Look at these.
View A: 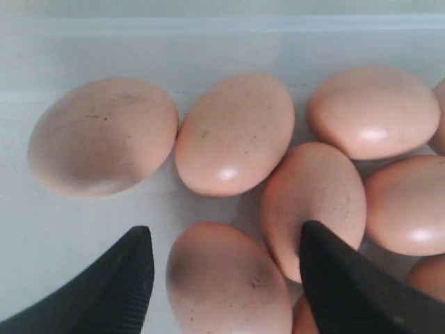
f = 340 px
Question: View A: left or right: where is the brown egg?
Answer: Left

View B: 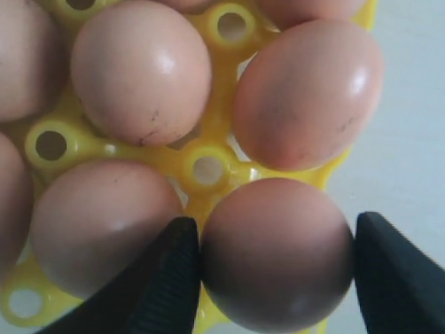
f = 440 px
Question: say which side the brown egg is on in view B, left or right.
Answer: Right

